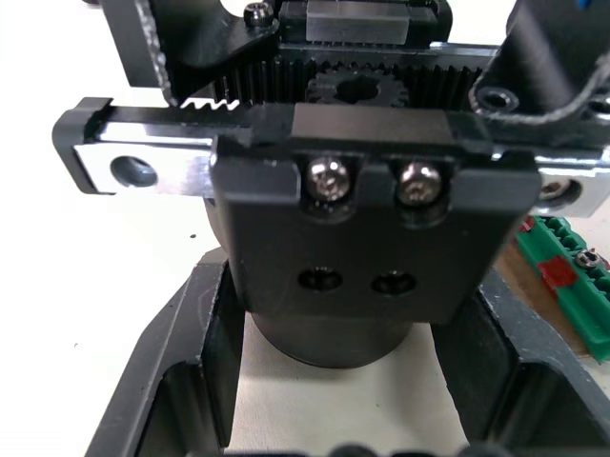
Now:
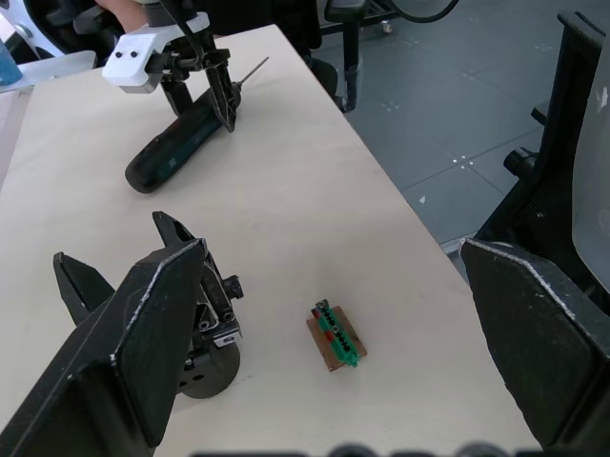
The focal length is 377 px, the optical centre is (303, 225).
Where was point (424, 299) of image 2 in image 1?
out of view
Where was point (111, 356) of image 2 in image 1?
on the gripper
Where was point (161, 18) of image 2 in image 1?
out of view
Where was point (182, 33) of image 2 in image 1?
out of view
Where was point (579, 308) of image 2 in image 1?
on the gripper
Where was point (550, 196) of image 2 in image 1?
out of view
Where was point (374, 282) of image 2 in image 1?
out of view
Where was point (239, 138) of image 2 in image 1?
out of view
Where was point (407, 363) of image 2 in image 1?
out of view
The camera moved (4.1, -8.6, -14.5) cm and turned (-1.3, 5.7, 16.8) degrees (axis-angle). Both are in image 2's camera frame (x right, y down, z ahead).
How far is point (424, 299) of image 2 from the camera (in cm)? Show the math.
Match in image 1: out of view, so can't triangulate
Depth ≈ 27.0 cm
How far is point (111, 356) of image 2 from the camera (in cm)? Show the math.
Match in image 1: it moves with the camera, so can't triangulate
Depth ≈ 5.7 cm
